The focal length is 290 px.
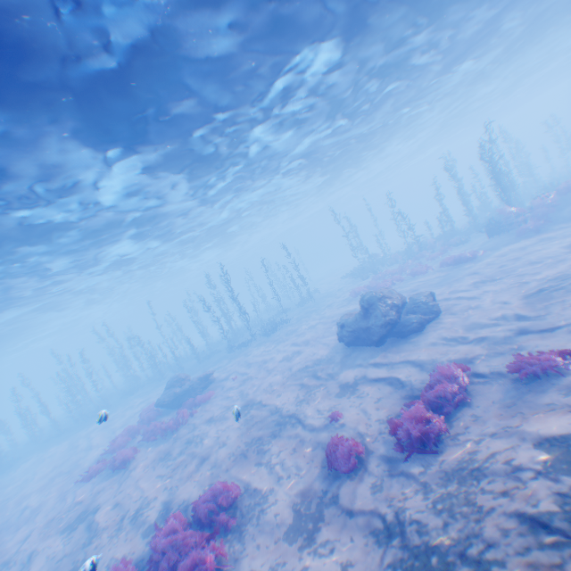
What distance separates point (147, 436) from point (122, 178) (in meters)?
13.9

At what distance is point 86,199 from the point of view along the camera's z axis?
14227 mm

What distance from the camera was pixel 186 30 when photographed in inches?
323

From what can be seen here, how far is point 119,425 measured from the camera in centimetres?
2181

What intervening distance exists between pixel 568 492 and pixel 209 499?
8324mm

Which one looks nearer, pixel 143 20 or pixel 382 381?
pixel 143 20

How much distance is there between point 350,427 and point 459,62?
25.6 meters

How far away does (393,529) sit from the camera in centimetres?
498

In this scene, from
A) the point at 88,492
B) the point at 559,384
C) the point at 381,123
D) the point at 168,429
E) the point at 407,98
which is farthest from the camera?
the point at 381,123

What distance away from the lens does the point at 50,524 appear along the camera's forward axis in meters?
12.1

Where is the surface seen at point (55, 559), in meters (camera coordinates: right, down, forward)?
(-7.72, 9.22, 9.59)

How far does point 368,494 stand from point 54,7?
12679 millimetres

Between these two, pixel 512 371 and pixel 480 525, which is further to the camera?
pixel 512 371

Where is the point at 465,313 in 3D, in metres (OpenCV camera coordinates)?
(7.82, 1.22, 12.41)

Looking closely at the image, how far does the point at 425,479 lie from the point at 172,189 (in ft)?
60.8

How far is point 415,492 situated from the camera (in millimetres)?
5500

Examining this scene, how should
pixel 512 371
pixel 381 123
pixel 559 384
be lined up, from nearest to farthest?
pixel 559 384
pixel 512 371
pixel 381 123

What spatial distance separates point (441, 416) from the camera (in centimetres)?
702

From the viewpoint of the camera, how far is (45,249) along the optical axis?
1741cm

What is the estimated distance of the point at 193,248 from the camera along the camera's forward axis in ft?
127

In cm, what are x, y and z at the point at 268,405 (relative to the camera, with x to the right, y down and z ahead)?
(-80, 550, 1309)

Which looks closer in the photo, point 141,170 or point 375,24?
point 375,24

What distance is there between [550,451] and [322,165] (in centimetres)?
2910
